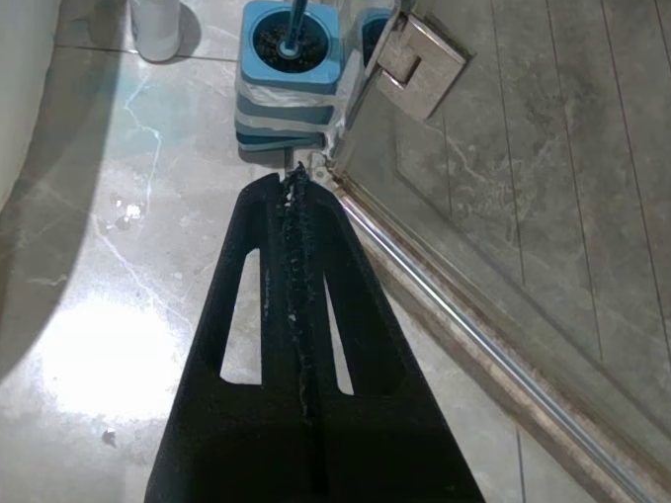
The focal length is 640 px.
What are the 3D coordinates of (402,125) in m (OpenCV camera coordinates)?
(0.055, -0.112, 0.574)

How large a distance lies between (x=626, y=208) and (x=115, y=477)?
0.52 m

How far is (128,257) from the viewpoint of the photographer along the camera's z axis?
0.70 meters

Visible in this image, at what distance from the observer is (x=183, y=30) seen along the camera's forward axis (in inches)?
31.46

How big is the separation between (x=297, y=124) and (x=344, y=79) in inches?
3.31

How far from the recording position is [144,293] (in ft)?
2.27

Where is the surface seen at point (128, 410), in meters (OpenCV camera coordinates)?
(-0.219, 0.168, 0.651)

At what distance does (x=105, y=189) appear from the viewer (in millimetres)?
716

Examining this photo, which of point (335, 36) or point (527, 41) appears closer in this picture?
point (527, 41)

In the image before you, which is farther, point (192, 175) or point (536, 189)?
point (192, 175)

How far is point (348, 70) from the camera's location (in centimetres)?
61.7

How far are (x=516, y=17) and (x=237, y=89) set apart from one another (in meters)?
0.32

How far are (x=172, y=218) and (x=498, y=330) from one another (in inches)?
14.88

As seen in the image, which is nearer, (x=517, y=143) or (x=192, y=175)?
(x=517, y=143)

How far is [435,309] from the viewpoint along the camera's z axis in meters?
0.71

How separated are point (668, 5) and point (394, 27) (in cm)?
18.3

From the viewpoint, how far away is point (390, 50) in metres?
0.52

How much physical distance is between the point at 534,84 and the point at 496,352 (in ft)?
1.06

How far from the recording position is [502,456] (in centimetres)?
71.4

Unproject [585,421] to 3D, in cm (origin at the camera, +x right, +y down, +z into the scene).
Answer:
(24.6, 17.0, 70.2)

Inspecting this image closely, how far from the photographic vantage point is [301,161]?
0.73m
